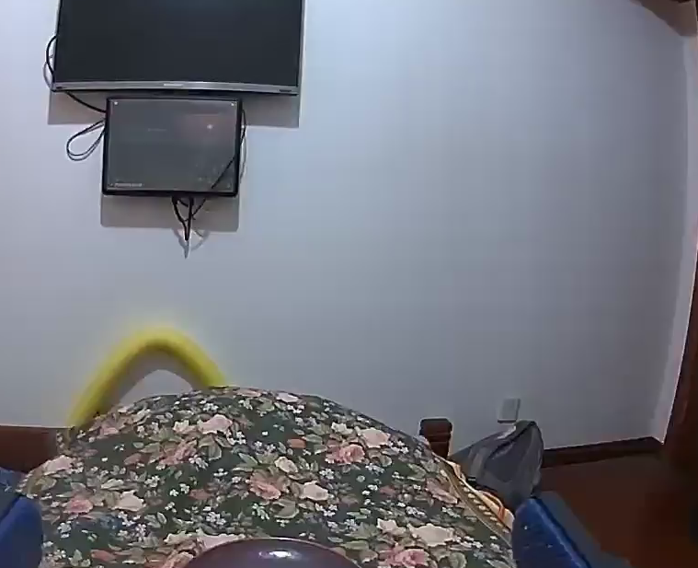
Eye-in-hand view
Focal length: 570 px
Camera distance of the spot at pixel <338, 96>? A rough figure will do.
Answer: 1.7 m
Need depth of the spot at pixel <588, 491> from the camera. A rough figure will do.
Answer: 2.0 m
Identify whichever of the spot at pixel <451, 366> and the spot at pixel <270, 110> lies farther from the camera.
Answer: The spot at pixel <451, 366>
